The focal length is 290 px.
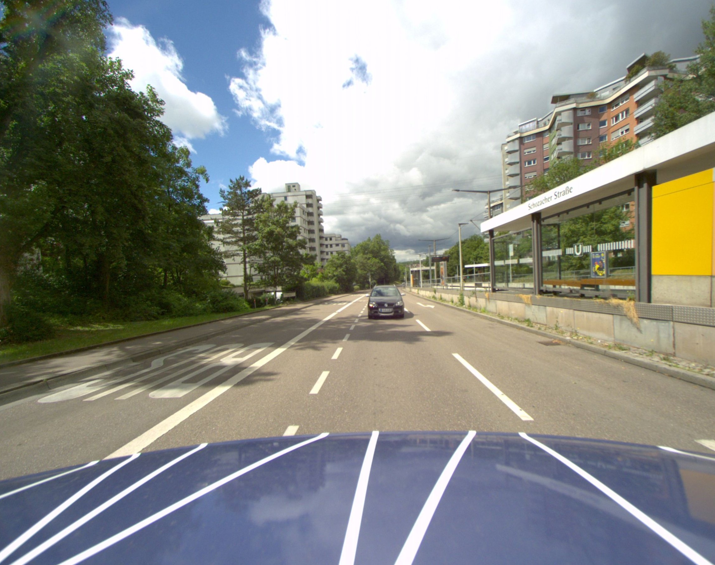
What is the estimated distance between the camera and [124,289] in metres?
17.9

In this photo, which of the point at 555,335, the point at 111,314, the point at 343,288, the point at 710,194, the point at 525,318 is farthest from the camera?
the point at 343,288

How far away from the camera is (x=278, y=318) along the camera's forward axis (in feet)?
51.4

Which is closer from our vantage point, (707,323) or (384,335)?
(707,323)

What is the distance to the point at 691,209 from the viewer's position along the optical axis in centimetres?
410

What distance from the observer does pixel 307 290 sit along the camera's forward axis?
2974 cm

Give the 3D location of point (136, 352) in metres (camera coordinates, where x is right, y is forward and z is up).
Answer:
(-5.83, 7.97, -1.86)

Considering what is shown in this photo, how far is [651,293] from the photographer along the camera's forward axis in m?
4.78

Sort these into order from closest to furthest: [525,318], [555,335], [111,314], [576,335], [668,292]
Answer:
[668,292]
[576,335]
[555,335]
[525,318]
[111,314]

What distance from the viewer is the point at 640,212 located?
16.1ft

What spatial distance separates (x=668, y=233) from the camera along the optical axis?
4442mm

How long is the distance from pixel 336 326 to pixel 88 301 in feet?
42.4

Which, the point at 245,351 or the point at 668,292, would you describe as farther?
the point at 245,351

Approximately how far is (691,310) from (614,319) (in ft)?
4.74

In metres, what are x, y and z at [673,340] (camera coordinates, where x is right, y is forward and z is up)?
(5.24, 4.37, -0.96)

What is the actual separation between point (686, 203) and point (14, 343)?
15437 mm

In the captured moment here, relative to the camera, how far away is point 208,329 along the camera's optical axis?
11645 mm

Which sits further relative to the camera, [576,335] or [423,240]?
[423,240]

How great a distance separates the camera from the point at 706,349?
3887 millimetres

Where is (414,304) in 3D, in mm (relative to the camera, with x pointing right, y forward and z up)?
(4298, 20940, -1690)

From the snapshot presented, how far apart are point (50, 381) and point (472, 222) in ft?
87.2

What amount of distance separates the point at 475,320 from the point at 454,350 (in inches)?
211

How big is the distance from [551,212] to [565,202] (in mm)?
995
